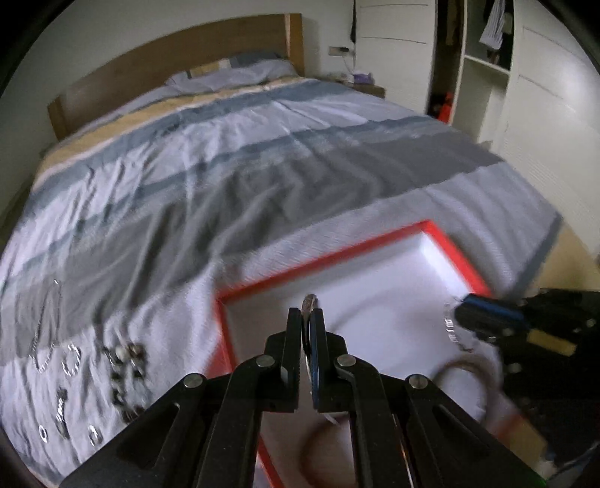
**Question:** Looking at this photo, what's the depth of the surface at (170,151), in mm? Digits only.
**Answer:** 437

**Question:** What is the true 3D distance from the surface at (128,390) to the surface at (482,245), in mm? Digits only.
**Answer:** 404

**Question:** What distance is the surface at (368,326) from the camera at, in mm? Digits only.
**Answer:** 180

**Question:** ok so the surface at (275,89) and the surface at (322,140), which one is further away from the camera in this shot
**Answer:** surface at (275,89)

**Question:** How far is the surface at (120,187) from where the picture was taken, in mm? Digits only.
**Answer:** 349

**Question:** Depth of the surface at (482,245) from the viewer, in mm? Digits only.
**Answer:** 218

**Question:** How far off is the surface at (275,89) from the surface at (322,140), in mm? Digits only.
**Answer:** 654

